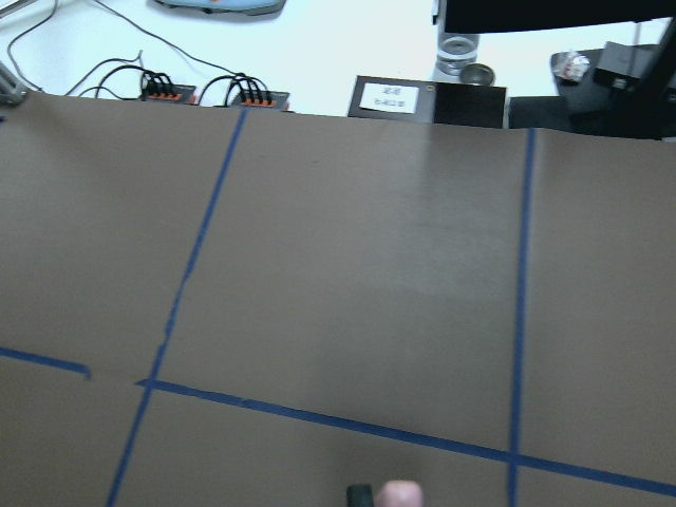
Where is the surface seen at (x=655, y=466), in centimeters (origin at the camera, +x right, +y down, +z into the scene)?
(30.2, 20.5, 46.3)

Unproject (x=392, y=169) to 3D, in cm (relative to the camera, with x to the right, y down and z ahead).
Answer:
(7.0, -10.8, 64.1)

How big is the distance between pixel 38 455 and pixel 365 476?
36.7 cm

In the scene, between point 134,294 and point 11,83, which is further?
point 11,83

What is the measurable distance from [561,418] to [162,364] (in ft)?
1.439

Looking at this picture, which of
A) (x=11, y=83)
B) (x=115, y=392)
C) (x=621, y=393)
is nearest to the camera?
(x=621, y=393)

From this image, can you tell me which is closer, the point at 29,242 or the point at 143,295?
the point at 143,295

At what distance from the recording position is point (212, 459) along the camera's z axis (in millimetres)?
518

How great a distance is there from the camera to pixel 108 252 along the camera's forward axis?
2.118 feet

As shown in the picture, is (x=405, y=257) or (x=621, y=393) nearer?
(x=621, y=393)

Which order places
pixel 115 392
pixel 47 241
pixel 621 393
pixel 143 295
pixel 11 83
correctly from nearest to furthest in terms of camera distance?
pixel 621 393 → pixel 115 392 → pixel 143 295 → pixel 47 241 → pixel 11 83

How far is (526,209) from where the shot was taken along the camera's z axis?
1.941 ft

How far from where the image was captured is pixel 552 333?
527 millimetres

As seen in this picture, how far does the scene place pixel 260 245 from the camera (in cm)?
62.0

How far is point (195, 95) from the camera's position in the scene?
84.7 cm

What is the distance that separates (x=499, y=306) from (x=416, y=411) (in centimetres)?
14.8

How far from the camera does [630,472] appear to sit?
464mm

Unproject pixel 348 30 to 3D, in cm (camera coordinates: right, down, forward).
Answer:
(1.6, -40.2, 88.5)

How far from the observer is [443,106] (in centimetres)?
68.5

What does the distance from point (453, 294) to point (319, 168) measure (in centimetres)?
24.5

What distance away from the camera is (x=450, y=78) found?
75.6 centimetres

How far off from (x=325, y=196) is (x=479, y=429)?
1.083 feet

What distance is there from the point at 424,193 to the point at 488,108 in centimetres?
16.6
